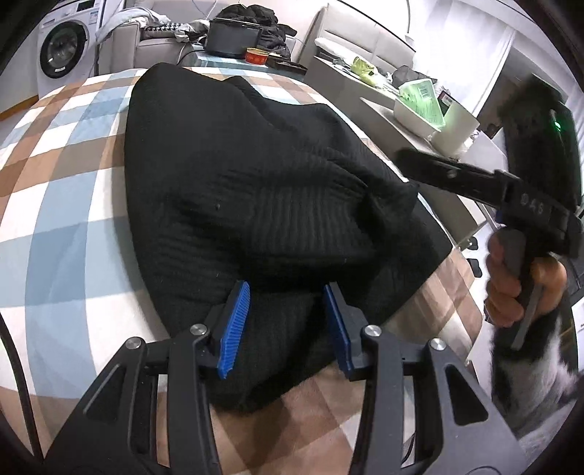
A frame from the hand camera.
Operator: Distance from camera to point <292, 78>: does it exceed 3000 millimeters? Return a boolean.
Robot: False
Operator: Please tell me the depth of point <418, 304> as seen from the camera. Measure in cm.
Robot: Maybe 22.1 centimeters.
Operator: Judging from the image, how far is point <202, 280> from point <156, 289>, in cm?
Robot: It's about 3.0 centimeters.
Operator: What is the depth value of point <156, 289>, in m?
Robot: About 0.115 meters from the camera.
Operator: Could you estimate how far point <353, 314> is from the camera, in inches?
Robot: 3.5 inches.
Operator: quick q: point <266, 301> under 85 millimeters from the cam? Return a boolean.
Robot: False
